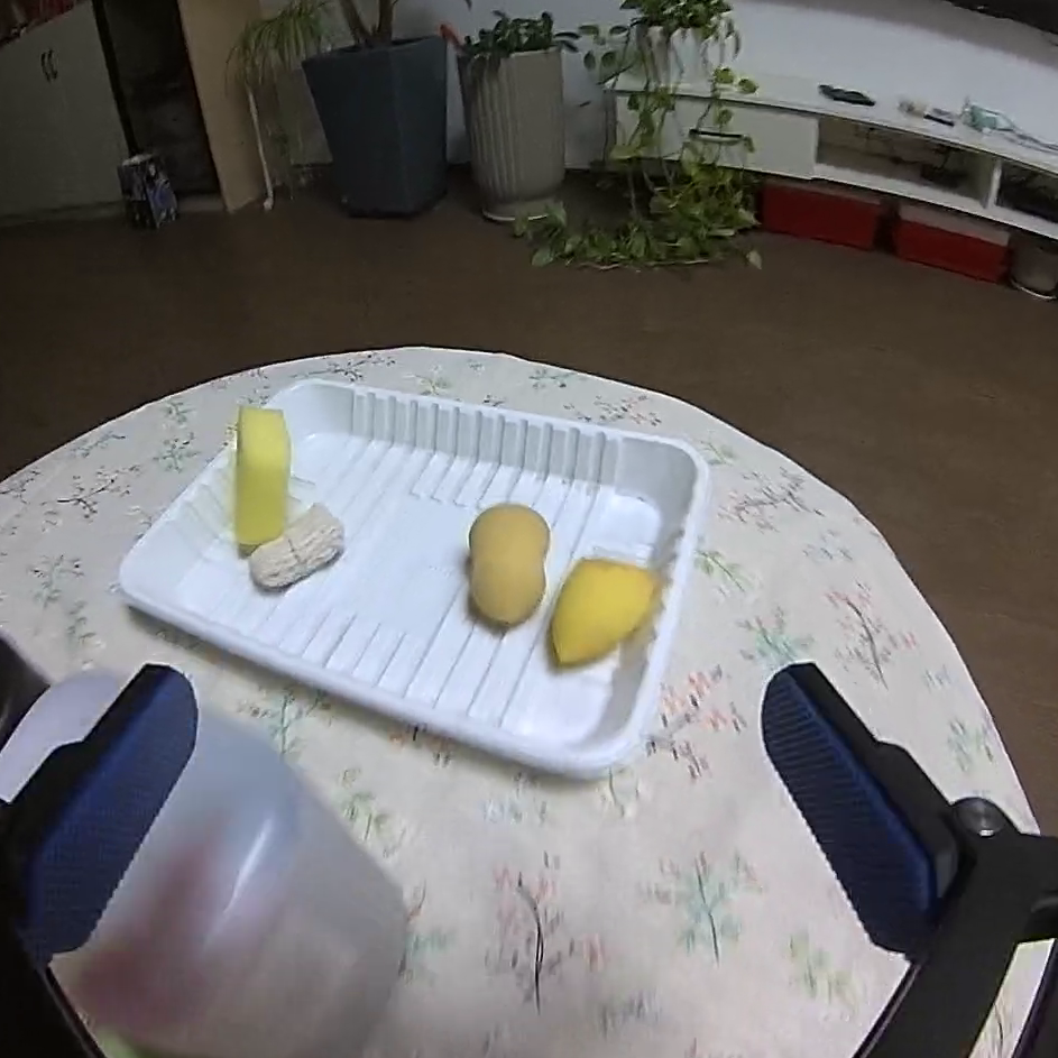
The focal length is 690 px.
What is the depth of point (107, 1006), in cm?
10.4
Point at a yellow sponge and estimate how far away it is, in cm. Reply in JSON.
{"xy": [259, 487], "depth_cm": 34.6}
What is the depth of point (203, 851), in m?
0.134
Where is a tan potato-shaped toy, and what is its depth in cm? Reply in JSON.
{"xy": [506, 560], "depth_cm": 31.2}
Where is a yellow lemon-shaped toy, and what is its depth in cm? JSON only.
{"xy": [601, 610], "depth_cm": 28.6}
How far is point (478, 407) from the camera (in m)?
0.407
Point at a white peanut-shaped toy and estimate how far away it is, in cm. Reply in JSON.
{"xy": [296, 557], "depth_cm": 35.0}
